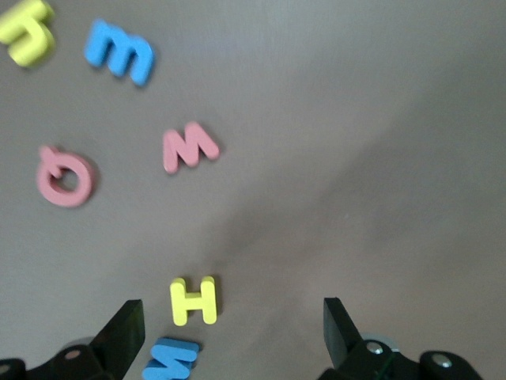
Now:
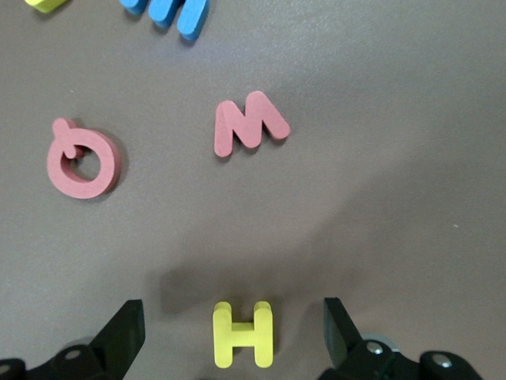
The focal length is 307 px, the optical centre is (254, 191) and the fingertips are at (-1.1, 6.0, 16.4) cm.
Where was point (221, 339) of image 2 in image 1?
[177, 305]
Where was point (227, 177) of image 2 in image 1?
[176, 186]
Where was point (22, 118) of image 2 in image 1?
[14, 145]
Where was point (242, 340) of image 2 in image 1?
[193, 305]
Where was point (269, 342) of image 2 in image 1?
[213, 305]
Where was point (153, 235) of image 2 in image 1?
[123, 231]
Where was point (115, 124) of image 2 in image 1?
[88, 149]
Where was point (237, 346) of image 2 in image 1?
[190, 309]
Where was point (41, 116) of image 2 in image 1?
[30, 144]
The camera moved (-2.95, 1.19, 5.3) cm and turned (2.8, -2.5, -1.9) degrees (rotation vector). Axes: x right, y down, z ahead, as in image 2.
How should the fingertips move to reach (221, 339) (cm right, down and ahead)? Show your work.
Match in image 1: (177, 305)
Lens distortion: small
Corrected for the turn = (177, 305) rotated by (-2.8, 2.5, 1.9) degrees = (186, 319)
Parallax in x = 186 − 221 = -35 px
Pixels from centre = 186 − 254 = -68 px
Depth = (focal length × move right − pixels from centre × move ahead) ÷ parallax = (307 × (-2.95) − (-68) × 5.3) ÷ (-35) = (-905.65 − (-360.4)) ÷ (-35) = -545.25 ÷ (-35) = 15.6 cm
Right of the camera = (x − centre x) × depth ÷ focal length = (221 − 254) × 15.6 ÷ 307 = -1.7 cm
Down from the camera = (y − centre y) × depth ÷ focal length = (339 − 191) × 15.6 ÷ 307 = 7.5 cm
From the fingertips = (right, down, depth) − fingertips = (-1.7, 7.5, 15.6) − (-1.1, 6.0, 16.4) = (-0.6, 1.5, -0.8) cm
Between the fingers? maybe
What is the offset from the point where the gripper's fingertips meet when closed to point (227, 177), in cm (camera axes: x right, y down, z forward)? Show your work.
Match in image 1: (176, 186)
Lens distortion: small
Corrected for the turn = (176, 186) rotated by (-2.8, 2.5, 1.9) degrees = (190, 199)
Parallax in x = 190 − 227 = -37 px
Pixels from centre = 190 − 254 = -64 px
Depth = (focal length × move right − pixels from centre × move ahead) ÷ parallax = (307 × (-2.95) − (-64) × 5.3) ÷ (-37) = (-905.65 − (-339.2)) ÷ (-37) = -566.45 ÷ (-37) = 15.3 cm
Right of the camera = (x − centre x) × depth ÷ focal length = (227 − 254) × 15.3 ÷ 307 = -1.3 cm
Down from the camera = (y − centre y) × depth ÷ focal length = (177 − 191) × 15.3 ÷ 307 = -0.7 cm
From the fingertips = (right, down, depth) − fingertips = (-1.3, -0.7, 15.3) − (-1.1, 6.0, 16.4) = (-0.2, -6.7, -1.1) cm
Between the fingers? no
